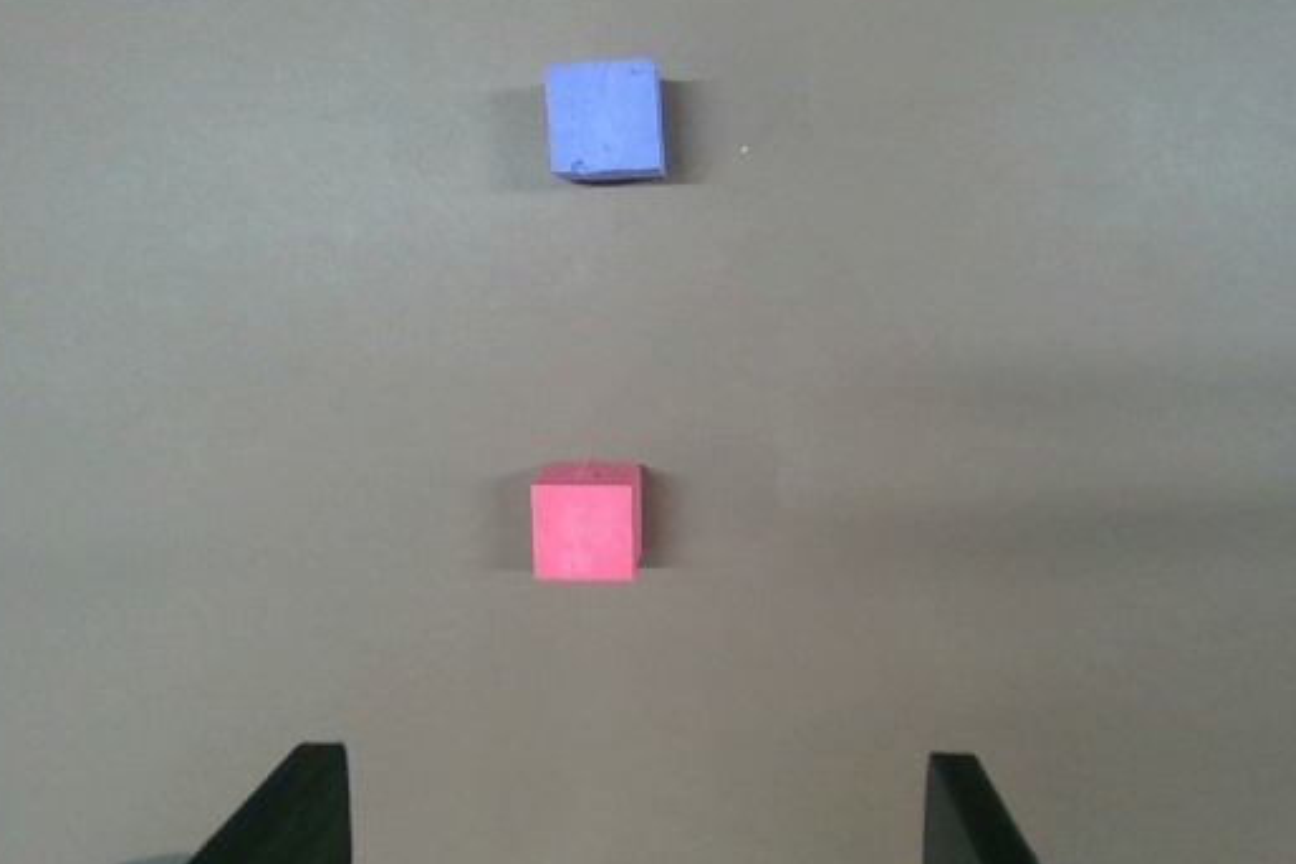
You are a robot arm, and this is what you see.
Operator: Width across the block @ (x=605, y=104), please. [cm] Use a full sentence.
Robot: The span of the block @ (x=605, y=104) from edge to edge is 6.3 centimetres.
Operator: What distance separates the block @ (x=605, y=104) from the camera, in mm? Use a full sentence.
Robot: The camera sees the block @ (x=605, y=104) at a depth of 536 millimetres.
